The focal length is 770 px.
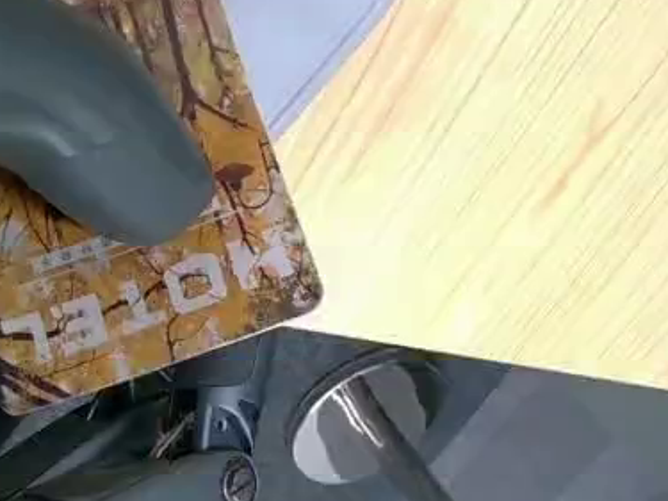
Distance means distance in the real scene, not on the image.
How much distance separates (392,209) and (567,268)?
9.5 centimetres

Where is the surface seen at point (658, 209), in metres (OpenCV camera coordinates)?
(0.117, -0.014, 0.313)

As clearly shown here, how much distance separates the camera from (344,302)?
0.257 m

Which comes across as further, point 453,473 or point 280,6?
point 453,473

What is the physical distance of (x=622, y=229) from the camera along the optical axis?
1.013 feet

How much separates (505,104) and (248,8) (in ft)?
0.364

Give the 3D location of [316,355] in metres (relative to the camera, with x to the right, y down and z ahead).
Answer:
(-0.038, 0.195, 1.430)

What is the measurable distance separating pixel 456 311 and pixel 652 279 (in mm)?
98

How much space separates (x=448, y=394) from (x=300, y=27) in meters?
1.591

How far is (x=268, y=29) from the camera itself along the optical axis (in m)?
0.154

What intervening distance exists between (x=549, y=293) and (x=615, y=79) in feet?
0.286

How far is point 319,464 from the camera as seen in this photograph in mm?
1593

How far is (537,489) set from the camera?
211.3 cm

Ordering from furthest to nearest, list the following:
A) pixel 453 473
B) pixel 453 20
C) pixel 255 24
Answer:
pixel 453 473 → pixel 453 20 → pixel 255 24

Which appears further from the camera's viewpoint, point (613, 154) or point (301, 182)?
point (613, 154)

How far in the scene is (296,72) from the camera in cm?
16.0

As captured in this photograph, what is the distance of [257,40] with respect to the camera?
0.504 feet

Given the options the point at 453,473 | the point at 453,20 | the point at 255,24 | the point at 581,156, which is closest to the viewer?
the point at 255,24

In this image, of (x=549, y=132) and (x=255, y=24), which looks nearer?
(x=255, y=24)

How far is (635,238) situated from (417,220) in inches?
4.24

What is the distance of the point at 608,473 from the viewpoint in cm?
224.4

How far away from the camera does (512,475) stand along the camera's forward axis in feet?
6.593

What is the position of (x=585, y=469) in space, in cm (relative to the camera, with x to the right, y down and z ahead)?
(65.4, 58.9, 216.9)
